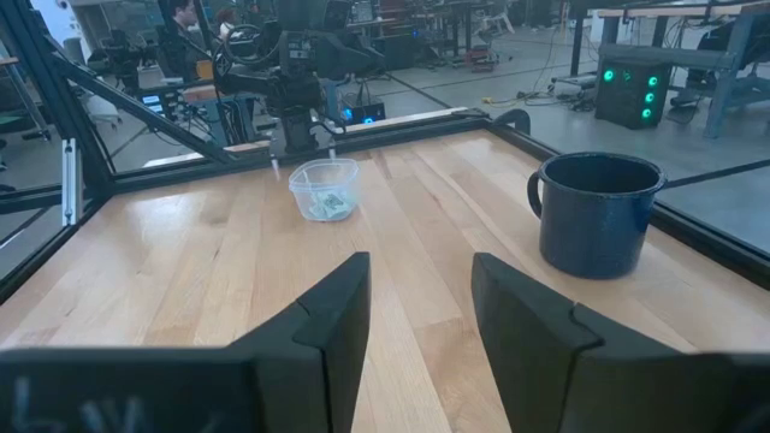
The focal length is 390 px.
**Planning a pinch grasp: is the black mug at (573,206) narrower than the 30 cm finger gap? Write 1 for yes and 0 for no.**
1

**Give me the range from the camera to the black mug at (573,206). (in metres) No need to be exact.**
0.33 m

